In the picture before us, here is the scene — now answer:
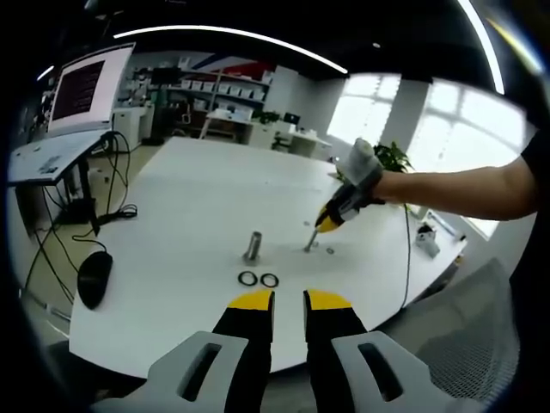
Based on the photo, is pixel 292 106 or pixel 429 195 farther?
pixel 292 106

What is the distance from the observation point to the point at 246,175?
2.307 ft

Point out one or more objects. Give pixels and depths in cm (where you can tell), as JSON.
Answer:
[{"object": "table", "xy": [189, 198], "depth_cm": 46.0}, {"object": "spare rings", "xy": [270, 280]}, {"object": "threaded stud", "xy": [311, 243], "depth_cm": 42.5}]

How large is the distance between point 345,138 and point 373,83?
1.515m

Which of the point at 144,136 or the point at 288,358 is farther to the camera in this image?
the point at 144,136

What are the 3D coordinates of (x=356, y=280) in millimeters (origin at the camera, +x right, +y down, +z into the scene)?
(165, 165, 377)

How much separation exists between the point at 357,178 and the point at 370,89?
413.0 centimetres

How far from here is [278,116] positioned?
3.238 meters

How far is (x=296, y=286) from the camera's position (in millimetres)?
324

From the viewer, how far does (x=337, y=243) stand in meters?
0.489

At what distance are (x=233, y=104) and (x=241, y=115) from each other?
2296 millimetres

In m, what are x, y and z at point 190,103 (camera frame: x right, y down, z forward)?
(-2.769, -3.058, 4.174)

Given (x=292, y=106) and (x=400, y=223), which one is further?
(x=292, y=106)

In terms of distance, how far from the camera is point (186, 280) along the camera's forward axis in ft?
0.840

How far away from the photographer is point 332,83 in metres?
4.211

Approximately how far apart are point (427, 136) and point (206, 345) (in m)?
3.241

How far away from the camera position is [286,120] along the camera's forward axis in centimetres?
369.0

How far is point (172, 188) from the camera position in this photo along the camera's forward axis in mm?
475
